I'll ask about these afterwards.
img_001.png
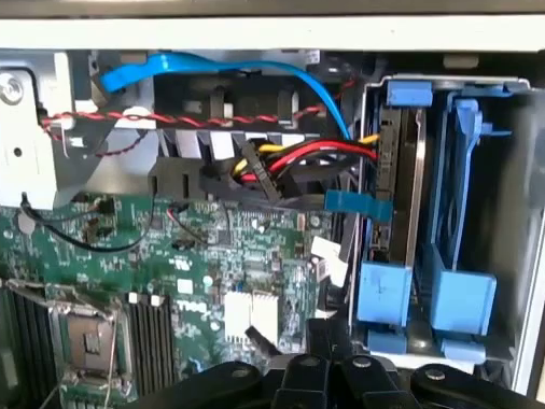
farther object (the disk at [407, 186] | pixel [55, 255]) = pixel [55, 255]
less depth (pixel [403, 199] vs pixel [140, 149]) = pixel [403, 199]
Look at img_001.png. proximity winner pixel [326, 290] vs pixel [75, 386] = pixel [326, 290]
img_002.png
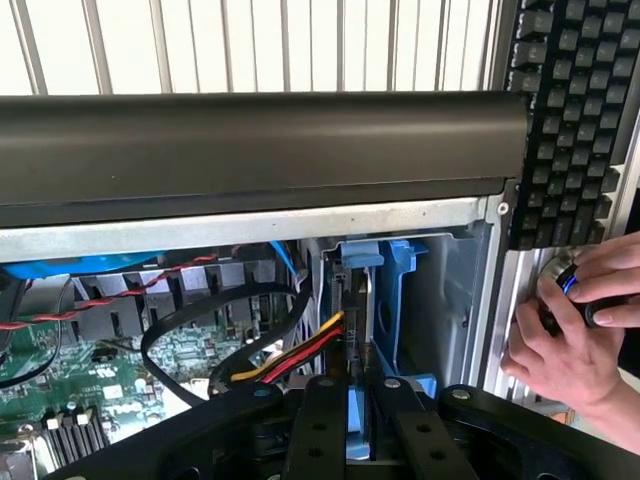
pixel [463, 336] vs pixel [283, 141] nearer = pixel [283, 141]
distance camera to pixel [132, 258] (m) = 0.138
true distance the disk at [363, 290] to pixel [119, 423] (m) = 0.274
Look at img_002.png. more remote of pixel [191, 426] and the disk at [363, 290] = disk at [363, 290]
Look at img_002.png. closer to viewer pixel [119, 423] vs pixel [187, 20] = pixel [187, 20]
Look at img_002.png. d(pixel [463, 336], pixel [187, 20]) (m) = 0.262
